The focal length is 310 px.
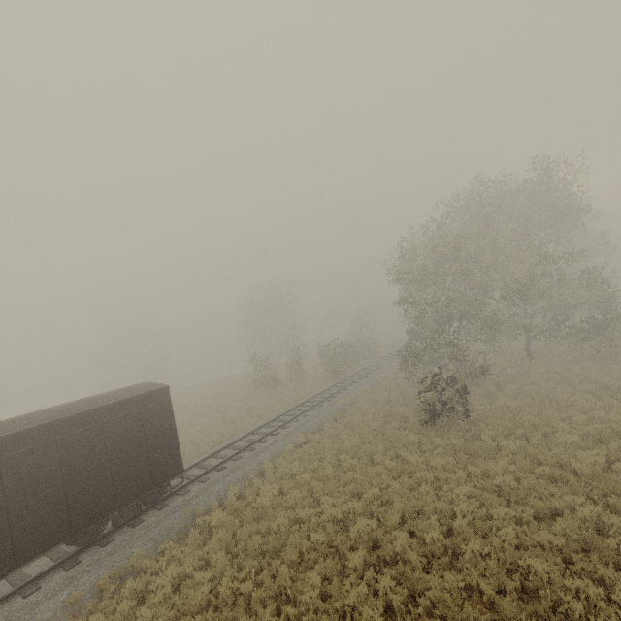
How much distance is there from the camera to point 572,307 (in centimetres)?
2352

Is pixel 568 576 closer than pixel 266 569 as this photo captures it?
Yes

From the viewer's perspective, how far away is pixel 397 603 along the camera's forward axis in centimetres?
708

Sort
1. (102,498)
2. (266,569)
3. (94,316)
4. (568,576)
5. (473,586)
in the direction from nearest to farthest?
(568,576) < (473,586) < (266,569) < (102,498) < (94,316)

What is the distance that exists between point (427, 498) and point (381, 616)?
13.8 ft

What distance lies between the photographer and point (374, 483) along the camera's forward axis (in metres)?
12.1

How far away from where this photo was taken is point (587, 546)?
745 cm

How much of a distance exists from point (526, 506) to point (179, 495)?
13048 millimetres

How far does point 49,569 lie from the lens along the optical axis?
9875 mm

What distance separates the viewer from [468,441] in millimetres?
13273

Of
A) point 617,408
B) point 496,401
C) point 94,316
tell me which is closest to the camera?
point 617,408

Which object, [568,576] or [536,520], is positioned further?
[536,520]

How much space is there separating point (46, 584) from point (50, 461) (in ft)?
12.0

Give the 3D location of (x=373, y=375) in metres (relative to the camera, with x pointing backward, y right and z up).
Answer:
(-29.94, 6.03, -6.31)

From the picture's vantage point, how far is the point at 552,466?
35.4 feet

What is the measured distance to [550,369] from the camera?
2188cm

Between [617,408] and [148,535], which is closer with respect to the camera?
[148,535]

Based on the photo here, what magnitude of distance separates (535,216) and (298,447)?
22013 millimetres

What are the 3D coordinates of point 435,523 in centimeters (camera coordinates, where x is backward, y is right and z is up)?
(-907, 364, -622)
